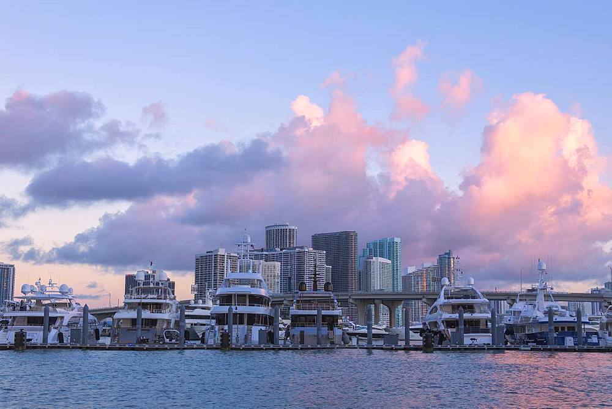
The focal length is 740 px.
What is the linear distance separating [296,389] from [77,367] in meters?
27.2

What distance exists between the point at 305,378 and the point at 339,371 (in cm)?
680

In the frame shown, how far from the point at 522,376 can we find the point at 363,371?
1547 centimetres

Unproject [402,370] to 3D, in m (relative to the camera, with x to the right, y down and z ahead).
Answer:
(9.82, 16.86, 75.06)

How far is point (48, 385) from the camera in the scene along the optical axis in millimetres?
60500

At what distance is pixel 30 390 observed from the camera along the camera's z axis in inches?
2265

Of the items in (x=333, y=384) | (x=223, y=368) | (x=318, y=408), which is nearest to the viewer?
(x=318, y=408)

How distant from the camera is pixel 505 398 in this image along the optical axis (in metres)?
54.9

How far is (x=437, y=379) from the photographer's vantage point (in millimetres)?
66312

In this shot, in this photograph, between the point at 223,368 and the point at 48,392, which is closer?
the point at 48,392

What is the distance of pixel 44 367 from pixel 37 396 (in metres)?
21.7

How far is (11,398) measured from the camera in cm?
5303

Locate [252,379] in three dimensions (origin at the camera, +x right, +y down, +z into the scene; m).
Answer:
(-4.75, 15.55, 65.38)

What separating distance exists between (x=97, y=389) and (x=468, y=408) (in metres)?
29.0

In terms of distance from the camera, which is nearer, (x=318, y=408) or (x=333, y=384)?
(x=318, y=408)

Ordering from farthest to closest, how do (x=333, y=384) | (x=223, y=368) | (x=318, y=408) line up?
1. (x=223, y=368)
2. (x=333, y=384)
3. (x=318, y=408)

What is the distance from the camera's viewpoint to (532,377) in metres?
68.1

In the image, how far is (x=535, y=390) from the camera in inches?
2318

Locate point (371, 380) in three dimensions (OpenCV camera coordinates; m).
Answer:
(5.84, 15.77, 66.06)

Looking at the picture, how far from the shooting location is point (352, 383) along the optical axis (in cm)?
6366

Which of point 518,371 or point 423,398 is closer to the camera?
point 423,398

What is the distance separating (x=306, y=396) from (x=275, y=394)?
8.47 feet

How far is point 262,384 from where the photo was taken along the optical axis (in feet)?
203
